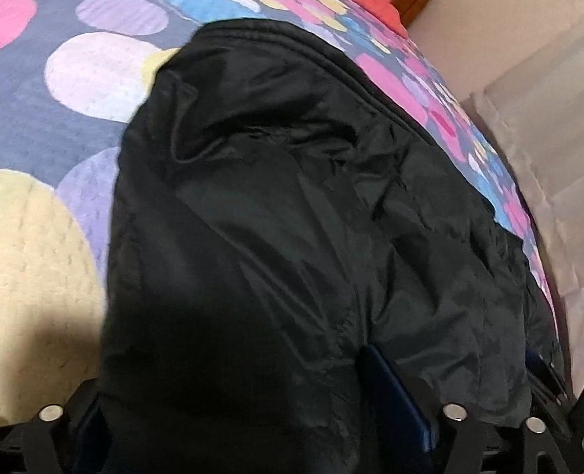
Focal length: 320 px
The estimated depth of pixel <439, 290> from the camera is 5.1 in.
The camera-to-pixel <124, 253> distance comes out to 3.6 in.
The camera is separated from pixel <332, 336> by 4.2 in.
